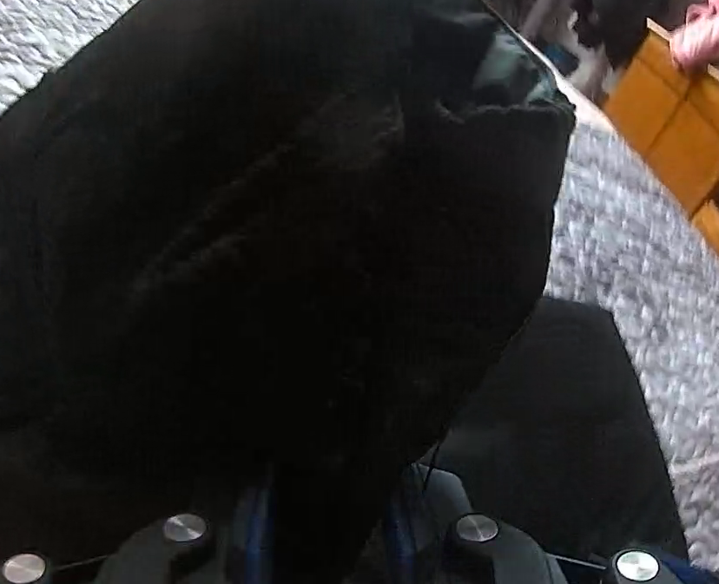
1. How far is point (689,186) from where the picture was taken, in inches? A rough figure will do.
About 79 in
2. Is point (239,336) nearer the camera than point (590,19) is?
Yes
3. What's the z-distance of point (490,261) from the camera, in inches? A rough figure will do.
About 3 in
4. Can you tell how far the black pants near (243,220) is from the camera, in inches? A rough figure will do.
About 4 in
5. depth from camera for point (226,509)
Give it in inches. A rough figure will do.
About 3 in
